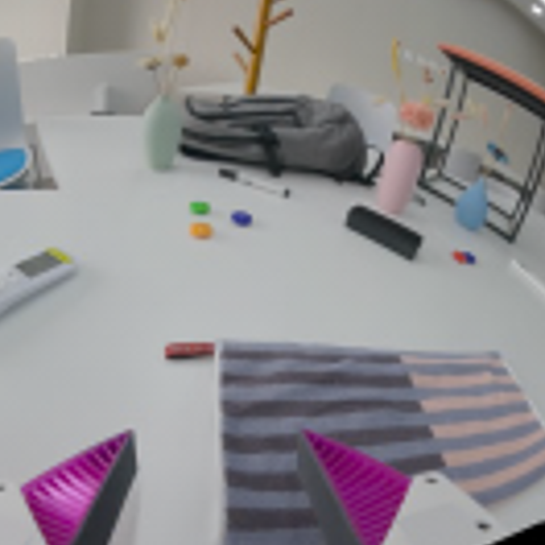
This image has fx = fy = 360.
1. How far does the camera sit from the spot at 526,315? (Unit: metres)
Somewhere near 0.521 m.
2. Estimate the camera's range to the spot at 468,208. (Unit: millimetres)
Estimated at 789 mm.
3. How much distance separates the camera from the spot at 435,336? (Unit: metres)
The depth is 0.399 m.
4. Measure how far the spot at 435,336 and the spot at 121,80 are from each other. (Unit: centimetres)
153.7 cm
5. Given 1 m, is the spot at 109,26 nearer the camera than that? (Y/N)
N
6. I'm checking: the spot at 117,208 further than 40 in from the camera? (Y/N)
N
